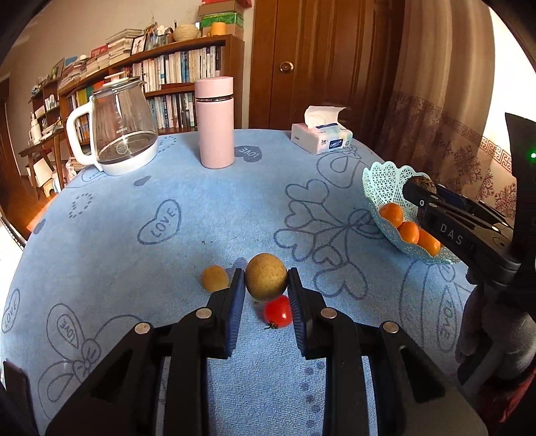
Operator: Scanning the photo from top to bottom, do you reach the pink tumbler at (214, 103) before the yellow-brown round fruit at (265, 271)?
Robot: Yes.
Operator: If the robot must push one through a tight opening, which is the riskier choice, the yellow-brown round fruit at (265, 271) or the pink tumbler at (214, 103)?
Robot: The pink tumbler.
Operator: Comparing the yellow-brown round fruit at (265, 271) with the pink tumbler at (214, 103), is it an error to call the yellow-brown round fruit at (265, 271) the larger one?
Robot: Yes.
